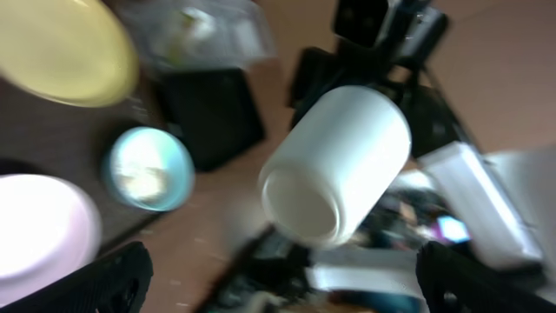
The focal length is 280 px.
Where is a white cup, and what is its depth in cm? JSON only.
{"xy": [331, 169], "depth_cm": 13.4}
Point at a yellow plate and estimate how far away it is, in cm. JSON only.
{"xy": [68, 59], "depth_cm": 37.1}
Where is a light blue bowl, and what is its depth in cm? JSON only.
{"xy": [140, 138], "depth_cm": 41.2}
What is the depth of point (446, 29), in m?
0.266
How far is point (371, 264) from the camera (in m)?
0.432
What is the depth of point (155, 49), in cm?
49.1
